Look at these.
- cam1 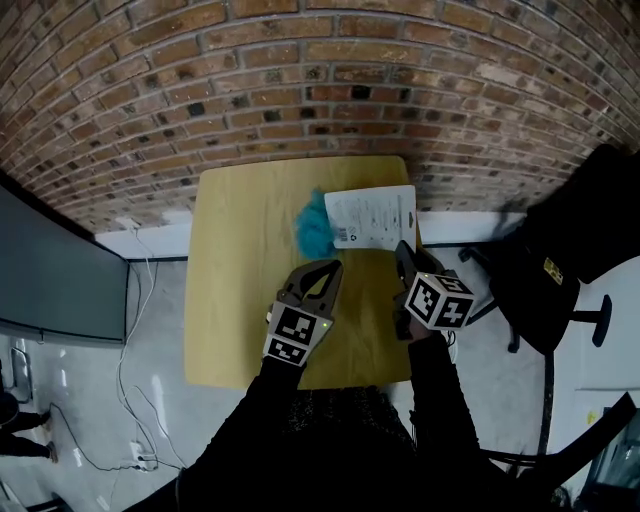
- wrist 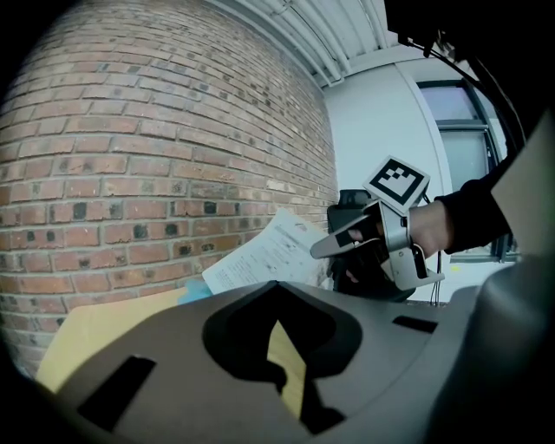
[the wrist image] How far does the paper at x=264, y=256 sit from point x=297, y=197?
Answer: 56.8 centimetres
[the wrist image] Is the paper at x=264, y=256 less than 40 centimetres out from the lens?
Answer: yes
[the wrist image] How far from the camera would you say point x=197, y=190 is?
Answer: 36.6 centimetres
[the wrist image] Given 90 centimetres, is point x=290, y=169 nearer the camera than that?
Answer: yes
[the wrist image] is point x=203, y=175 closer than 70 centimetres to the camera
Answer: yes
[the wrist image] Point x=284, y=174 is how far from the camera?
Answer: 67.6 centimetres
